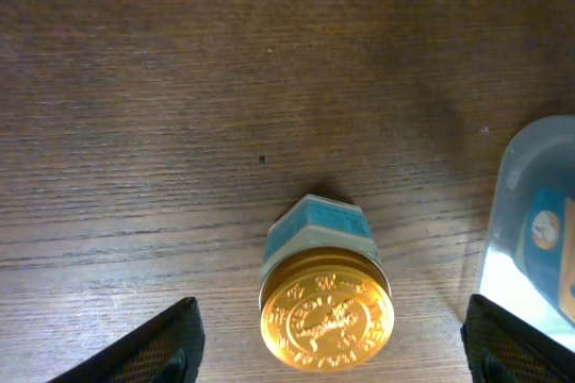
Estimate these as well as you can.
What forward advance puts the fingertips level with the blue label located at (317,213)? Measure in m. Roughly is fine. 0.04m
